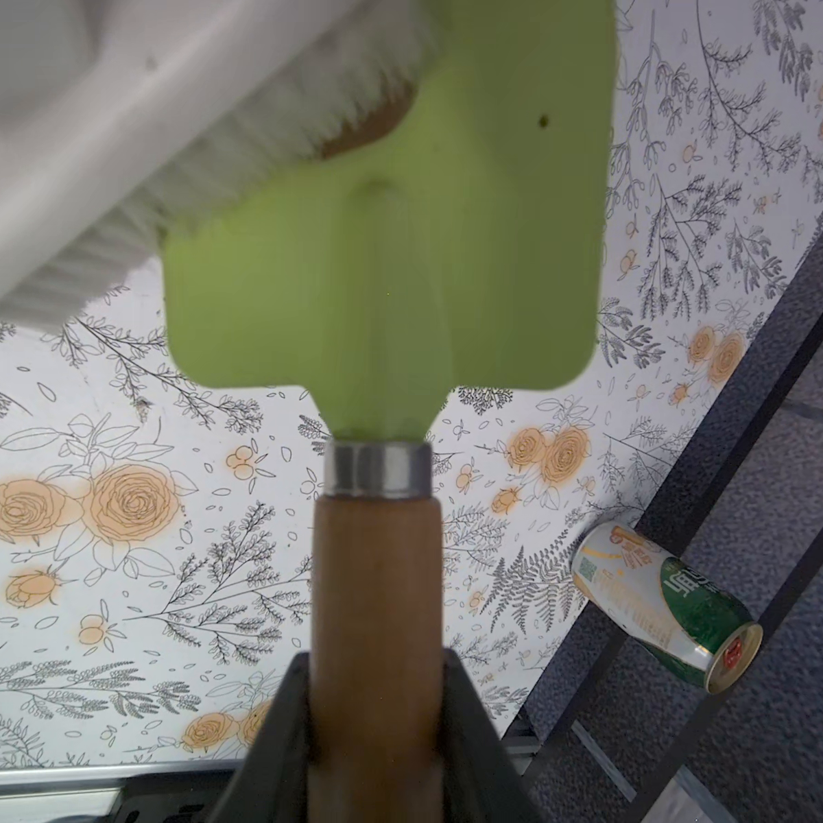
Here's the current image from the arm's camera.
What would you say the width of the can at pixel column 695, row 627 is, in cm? 6 centimeters
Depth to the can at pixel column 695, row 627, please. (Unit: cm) 30 centimeters
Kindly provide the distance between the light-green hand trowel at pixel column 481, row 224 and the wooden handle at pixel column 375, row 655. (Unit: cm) 6 centimeters
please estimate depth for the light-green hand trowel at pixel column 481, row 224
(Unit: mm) 77 millimeters
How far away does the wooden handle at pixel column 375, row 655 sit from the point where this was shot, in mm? 64 millimeters
